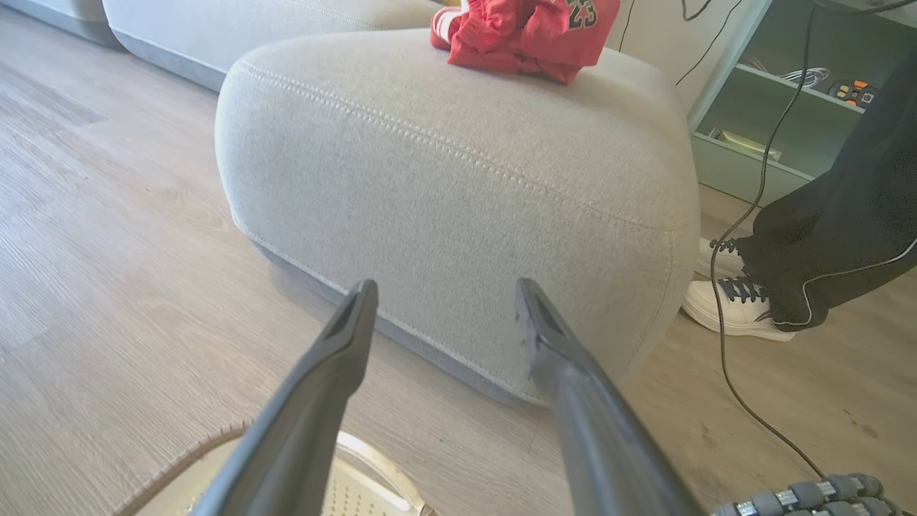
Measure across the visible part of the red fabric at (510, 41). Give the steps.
Actual span ≈ 20.7 cm
Edges: (431, 41), (605, 41)
Apparent span = 605 − 431 = 174 px
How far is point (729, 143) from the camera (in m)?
1.33
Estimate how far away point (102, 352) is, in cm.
43.0
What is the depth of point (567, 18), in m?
0.35
